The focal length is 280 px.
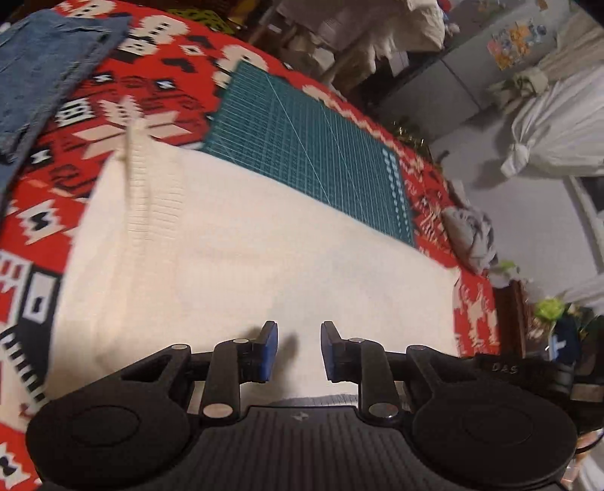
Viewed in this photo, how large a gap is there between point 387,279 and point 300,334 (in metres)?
0.127

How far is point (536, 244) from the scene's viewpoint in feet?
3.332

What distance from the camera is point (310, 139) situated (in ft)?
0.991

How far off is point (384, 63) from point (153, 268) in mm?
1726

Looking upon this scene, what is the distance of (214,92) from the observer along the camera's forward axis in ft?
0.796

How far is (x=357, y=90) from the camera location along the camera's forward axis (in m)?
1.511

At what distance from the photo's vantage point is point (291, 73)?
0.337 meters

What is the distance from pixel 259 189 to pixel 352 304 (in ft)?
0.412

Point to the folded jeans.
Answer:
(49, 72)

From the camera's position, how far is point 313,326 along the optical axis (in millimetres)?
210

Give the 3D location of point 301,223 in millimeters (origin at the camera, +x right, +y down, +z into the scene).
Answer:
(0, -35, 238)

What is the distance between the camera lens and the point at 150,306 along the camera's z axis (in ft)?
0.484

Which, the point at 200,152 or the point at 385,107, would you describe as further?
the point at 385,107

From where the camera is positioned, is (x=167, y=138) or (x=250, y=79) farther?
(x=250, y=79)

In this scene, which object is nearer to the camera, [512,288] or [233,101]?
[233,101]

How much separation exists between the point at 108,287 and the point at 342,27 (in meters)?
0.977

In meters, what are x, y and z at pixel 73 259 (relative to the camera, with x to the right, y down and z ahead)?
(-0.135, -0.003, 0.126)

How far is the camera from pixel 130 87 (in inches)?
7.23
